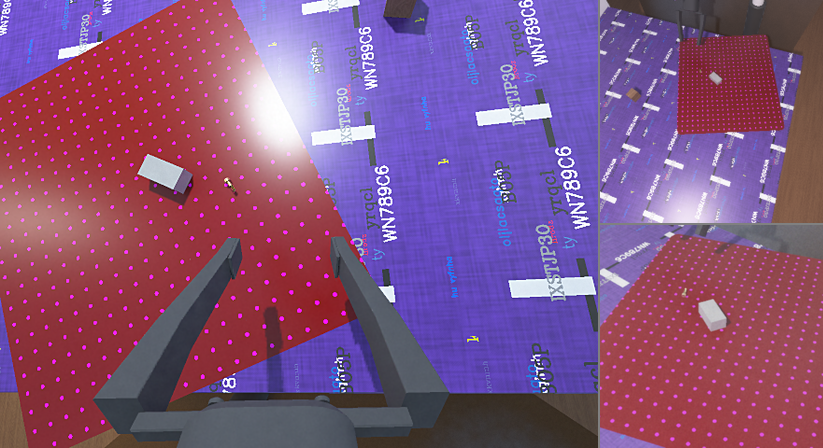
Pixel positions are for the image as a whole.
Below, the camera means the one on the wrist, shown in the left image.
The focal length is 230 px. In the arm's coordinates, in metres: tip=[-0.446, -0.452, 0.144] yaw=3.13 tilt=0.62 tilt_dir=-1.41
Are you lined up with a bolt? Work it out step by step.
Bolt: at (229, 183)
Where the gripper would land if lowered straight down: (296, 250)
Gap right in the image ≈ -0.077 m
Gap up in the image ≈ 0.080 m
Image right, in the arm's axes = (cos(yaw), sin(yaw)) = (cos(3.13), sin(3.13)) = (-1.000, 0.012)
Image up, in the arm's axes = (-sin(yaw), cos(yaw)) = (-0.012, -1.000)
Move = gap right × image right + gap up × image up = -0.077 × (-1.000, 0.012) + 0.080 × (-0.012, -1.000) = (0.076, -0.081) m
Target = tip + move = (-0.446, -0.452) + (0.076, -0.081) = (-0.370, -0.533) m
Distance to move = √(0.076² + (-0.081)²) = 0.111 m
Lined up (within 0.02 m)? 0.111 ≥ 0.02, so no
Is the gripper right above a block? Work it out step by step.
Block: at (165, 174)
Where the gripper would land if lowered straight down: (296, 250)
Gap right in the image ≈ -0.149 m
Gap up in the image ≈ 0.091 m
Image right, in the arm's axes = (cos(yaw), sin(yaw)) = (cos(3.13), sin(3.13)) = (-1.000, 0.012)
Image up, in the arm's axes = (-sin(yaw), cos(yaw)) = (-0.012, -1.000)
Move = gap right × image right + gap up × image up = -0.149 × (-1.000, 0.012) + 0.091 × (-0.012, -1.000) = (0.148, -0.093) m
Target = tip + move = (-0.446, -0.452) + (0.148, -0.093) = (-0.298, -0.545) m
Distance to move = √(0.148² + (-0.093)²) = 0.175 m
Lined up (within 0.02 m)? 0.175 ≥ 0.02, so no
